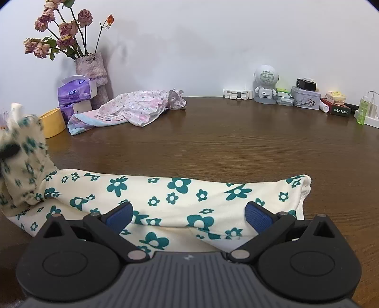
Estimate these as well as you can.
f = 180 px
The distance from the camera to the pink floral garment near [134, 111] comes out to 44.8 cm.
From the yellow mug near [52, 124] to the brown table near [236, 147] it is 56.2 cm.
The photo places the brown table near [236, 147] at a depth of 30.7 cm.
